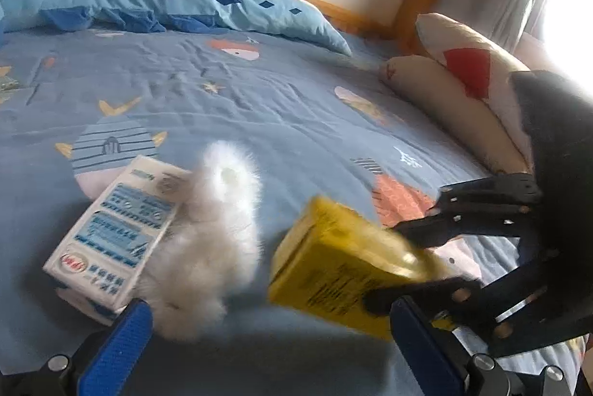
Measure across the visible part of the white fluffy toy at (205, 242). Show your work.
Physical size ≈ 5.5 cm
Opposite edges: (167, 231), (260, 259)
Size in pixels = √((260 - 167)² + (259 - 231)²) = 97 px
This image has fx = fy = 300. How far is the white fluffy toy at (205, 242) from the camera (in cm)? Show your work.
Depth = focal length × physical size / size in pixels = 300 × 5.5 / 97 = 17.0 cm
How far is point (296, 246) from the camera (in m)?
0.137
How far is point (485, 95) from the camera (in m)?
0.568
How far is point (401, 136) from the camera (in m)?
0.525
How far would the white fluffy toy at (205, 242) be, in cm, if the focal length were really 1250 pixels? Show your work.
Depth = focal length × physical size / size in pixels = 1250 × 5.5 / 97 = 70.9 cm
